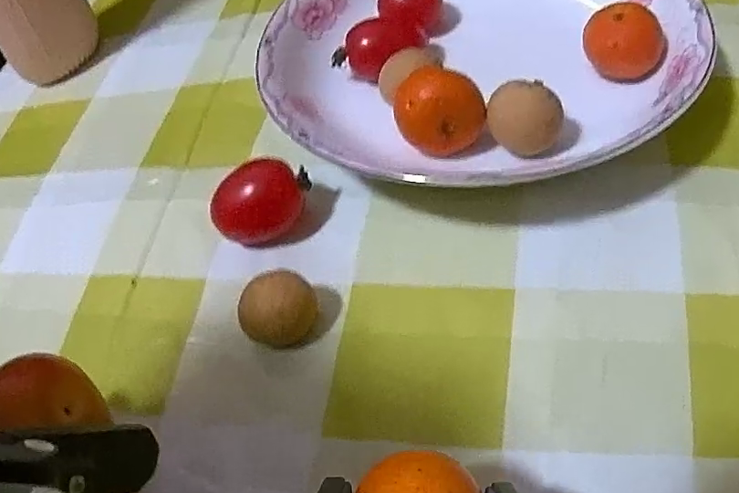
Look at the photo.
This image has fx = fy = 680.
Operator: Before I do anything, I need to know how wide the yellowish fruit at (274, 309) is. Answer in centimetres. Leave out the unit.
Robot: 2.5
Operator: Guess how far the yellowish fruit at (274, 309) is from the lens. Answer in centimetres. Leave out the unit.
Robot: 21.2
